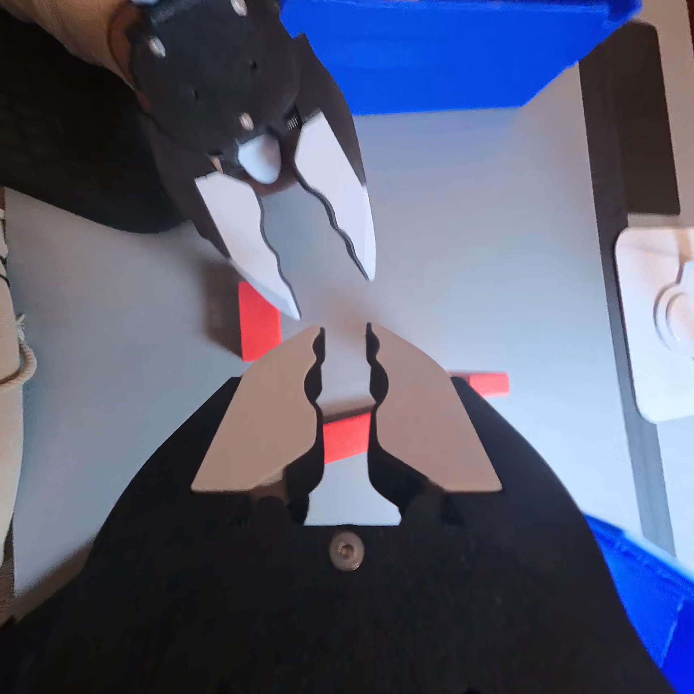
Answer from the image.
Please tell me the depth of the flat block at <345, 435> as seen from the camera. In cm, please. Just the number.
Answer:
24
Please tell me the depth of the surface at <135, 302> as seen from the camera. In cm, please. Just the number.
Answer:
23
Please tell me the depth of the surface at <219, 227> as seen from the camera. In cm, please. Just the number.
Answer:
16
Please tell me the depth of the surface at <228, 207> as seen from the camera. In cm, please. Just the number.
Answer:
16
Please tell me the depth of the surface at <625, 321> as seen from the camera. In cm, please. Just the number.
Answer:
33
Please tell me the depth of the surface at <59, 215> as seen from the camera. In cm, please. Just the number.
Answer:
22
